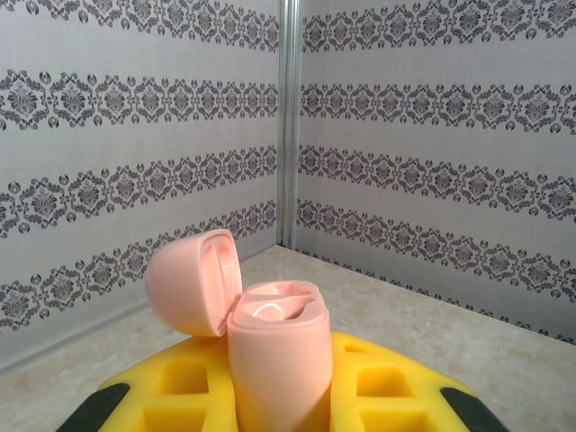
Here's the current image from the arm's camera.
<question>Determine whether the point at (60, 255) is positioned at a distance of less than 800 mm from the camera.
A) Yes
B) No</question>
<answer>A</answer>
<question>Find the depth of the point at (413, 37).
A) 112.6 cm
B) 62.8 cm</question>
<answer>B</answer>
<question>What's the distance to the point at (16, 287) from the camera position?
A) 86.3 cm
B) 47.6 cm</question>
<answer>B</answer>
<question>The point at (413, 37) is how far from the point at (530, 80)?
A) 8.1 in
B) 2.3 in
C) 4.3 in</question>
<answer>A</answer>
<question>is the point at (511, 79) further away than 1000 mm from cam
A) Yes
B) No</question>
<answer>B</answer>
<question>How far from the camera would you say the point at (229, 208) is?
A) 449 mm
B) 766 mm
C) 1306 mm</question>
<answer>B</answer>
